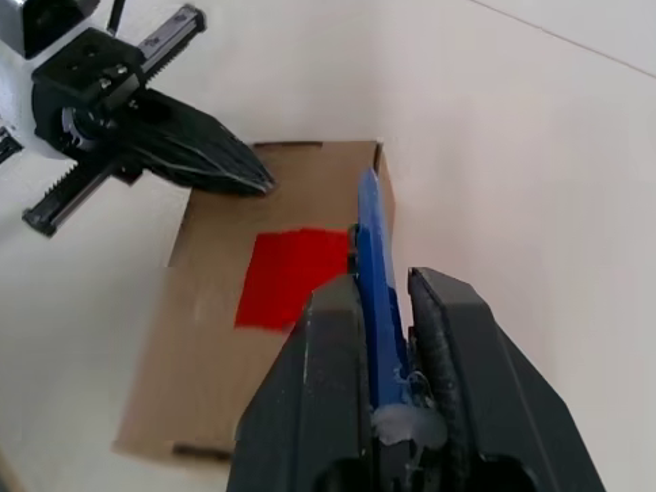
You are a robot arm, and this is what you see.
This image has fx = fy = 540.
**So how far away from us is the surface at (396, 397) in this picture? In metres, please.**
It's 0.068m away.

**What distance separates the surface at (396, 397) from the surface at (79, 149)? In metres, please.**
They're about 0.201m apart.

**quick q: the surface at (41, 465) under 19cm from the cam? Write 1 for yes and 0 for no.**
0

